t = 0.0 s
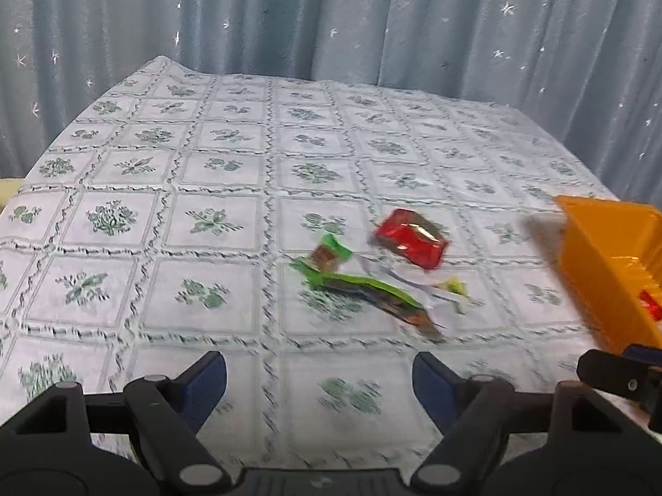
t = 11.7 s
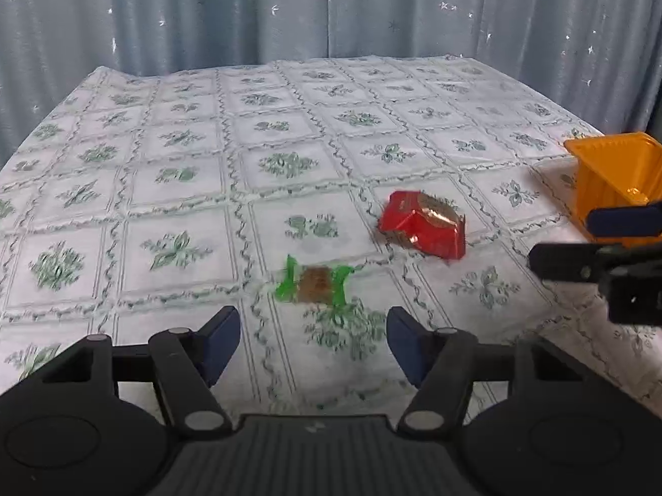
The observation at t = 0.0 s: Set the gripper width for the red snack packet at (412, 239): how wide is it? roughly 4.0 centimetres
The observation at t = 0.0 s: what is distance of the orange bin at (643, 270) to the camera I'd estimate 39.8 centimetres.
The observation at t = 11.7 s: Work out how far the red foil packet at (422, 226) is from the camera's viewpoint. The depth is 25.2 centimetres.
